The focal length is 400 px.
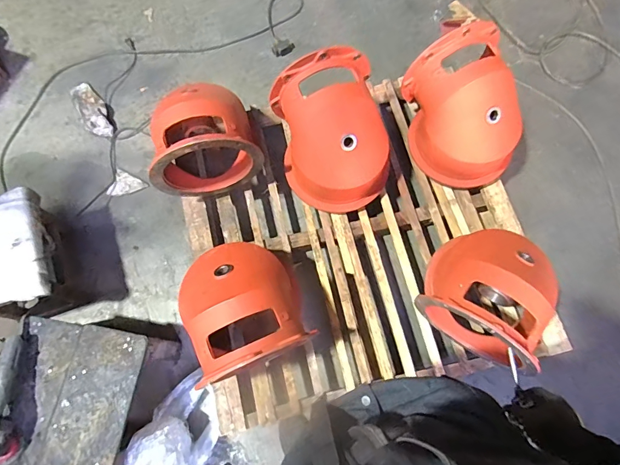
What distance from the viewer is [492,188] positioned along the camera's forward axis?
4.700 ft

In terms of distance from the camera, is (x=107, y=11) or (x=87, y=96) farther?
(x=107, y=11)

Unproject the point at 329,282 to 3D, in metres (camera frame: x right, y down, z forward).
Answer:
(0.066, 0.172, 1.359)

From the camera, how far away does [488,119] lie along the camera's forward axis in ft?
4.03

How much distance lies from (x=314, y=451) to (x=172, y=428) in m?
0.88

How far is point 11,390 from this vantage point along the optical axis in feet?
3.34

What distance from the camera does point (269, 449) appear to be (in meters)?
1.33

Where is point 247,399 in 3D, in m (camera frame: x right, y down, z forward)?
(-0.194, 0.519, 1.245)

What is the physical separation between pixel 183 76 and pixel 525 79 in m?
1.54

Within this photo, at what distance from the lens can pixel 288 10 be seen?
6.323 feet

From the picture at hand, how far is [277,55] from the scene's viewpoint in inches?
71.61

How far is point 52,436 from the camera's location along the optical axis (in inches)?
40.90

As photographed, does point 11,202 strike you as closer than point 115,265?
Yes

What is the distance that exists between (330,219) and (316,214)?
5.7 cm

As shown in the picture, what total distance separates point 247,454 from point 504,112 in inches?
53.39

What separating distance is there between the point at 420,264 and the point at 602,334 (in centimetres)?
70.5

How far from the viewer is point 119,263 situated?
1497 mm

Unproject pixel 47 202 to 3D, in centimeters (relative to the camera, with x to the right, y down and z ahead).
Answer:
(-101.3, -11.4, 154.3)

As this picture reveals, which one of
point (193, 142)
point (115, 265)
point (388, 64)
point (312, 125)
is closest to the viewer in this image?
point (193, 142)

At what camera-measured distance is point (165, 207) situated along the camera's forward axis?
153.7 cm

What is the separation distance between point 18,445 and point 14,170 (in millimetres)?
1138

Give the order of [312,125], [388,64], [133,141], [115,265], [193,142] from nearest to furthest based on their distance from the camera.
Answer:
[193,142]
[312,125]
[115,265]
[133,141]
[388,64]
